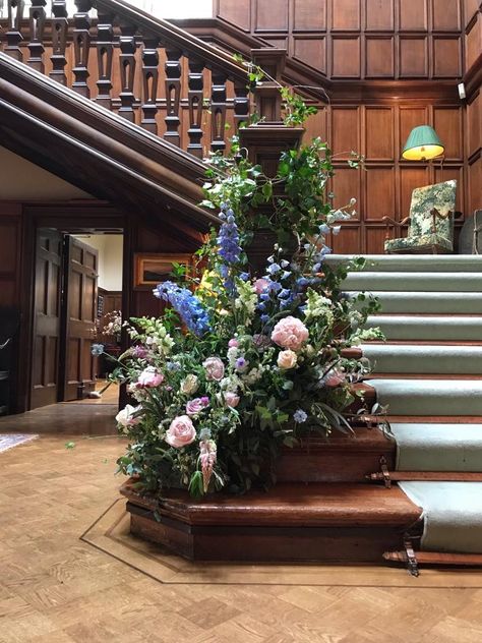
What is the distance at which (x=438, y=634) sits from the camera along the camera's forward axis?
1.06 metres

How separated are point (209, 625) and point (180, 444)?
1.52 ft

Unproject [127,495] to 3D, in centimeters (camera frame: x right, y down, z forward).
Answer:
(-35, 54, 161)

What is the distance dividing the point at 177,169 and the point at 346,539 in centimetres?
220

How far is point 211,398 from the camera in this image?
1528mm

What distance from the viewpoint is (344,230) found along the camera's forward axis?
5.75m

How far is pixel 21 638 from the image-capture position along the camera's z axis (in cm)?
103

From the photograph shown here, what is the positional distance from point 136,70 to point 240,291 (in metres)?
4.38

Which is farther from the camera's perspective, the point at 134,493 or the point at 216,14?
the point at 216,14

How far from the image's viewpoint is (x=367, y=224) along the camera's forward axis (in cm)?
572

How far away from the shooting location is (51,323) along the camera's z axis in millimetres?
5020

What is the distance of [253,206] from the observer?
1830 mm

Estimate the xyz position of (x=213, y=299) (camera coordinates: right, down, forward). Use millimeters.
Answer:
(-96, -75, 1783)

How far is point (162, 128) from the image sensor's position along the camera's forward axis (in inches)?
212

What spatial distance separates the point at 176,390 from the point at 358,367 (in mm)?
699

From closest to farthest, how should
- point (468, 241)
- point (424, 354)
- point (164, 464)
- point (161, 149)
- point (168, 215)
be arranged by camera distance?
1. point (164, 464)
2. point (424, 354)
3. point (161, 149)
4. point (168, 215)
5. point (468, 241)

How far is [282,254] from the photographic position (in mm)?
1818

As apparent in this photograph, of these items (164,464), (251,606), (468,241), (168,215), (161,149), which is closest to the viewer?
(251,606)

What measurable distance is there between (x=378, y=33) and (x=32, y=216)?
4.19 m

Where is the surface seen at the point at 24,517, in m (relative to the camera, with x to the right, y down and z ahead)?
(-0.73, 0.66, 1.75)

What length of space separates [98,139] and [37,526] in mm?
2130

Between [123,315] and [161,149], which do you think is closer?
[161,149]
